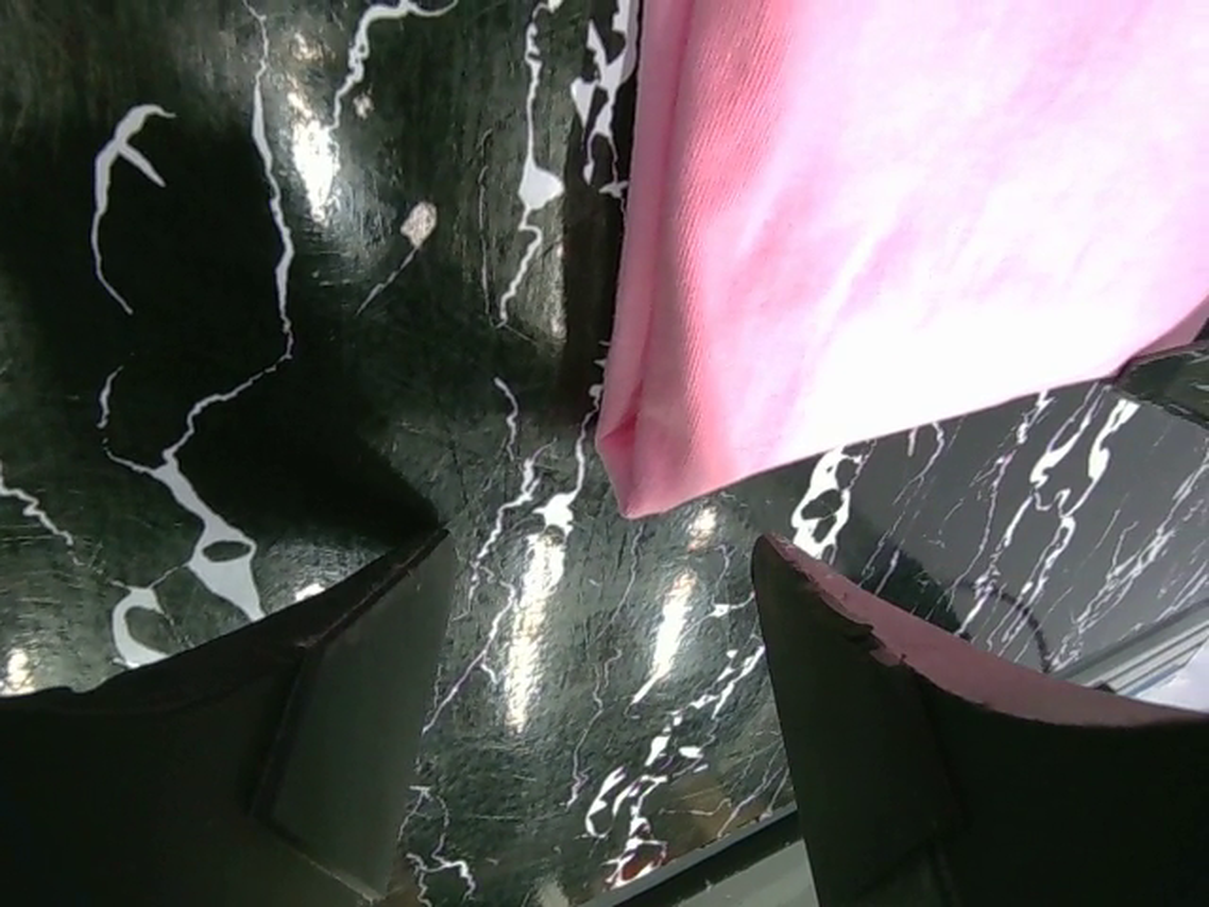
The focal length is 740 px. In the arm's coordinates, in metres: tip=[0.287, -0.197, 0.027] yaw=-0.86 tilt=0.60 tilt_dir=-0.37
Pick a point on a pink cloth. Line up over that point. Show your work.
Pink cloth: pixel (920, 212)
Going straight down, the gripper lands at: (554, 506)
Gap right in the picture: about 0.073 m
Gap up in the picture: about 0.060 m
Picture right, in the arm's axes = (cos(yaw), sin(yaw)) = (cos(-0.86), sin(-0.86)) = (0.652, -0.758)
Picture up, in the arm's axes = (-sin(yaw), cos(yaw)) = (0.758, 0.652)
Move = gap right * picture right + gap up * picture up = 0.073 * (0.652, -0.758) + 0.060 * (0.758, 0.652) = (0.093, -0.016) m
Target = tip + move = (0.287, -0.197) + (0.093, -0.016) = (0.380, -0.213) m
Length of the move = sqrt(0.093^2 + (-0.016)^2) = 0.094 m
Lined up already (within 0.02 m)? 0.094 >= 0.02, so no
